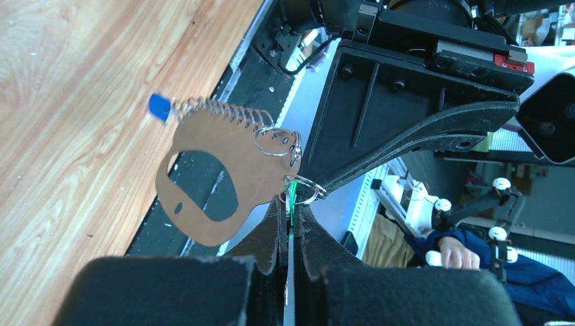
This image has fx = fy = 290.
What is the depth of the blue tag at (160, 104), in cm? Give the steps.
Real size: about 2.5 cm
Opposite edges: (154, 116), (165, 97)
Size in pixels = sqrt((165 - 154)^2 + (116 - 97)^2) = 22 px
Depth = focal length * real size / size in pixels = 290 * 2.5 / 22 = 33.0 cm
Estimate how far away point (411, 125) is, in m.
0.151
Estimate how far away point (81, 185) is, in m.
0.285
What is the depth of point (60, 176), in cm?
27.1
